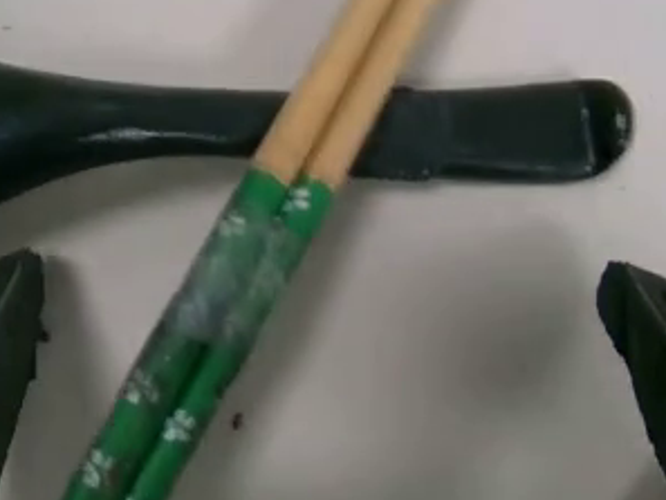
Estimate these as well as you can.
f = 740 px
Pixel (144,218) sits 0.142 meters from the camera.
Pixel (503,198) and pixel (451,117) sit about 0.023 meters from each other.
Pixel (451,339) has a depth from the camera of 0.155 meters.
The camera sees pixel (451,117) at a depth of 0.146 meters.
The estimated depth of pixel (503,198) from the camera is 0.158 meters.
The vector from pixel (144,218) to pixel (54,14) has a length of 0.045 meters.
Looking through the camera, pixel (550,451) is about 0.155 meters away.
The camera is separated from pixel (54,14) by 0.145 meters.
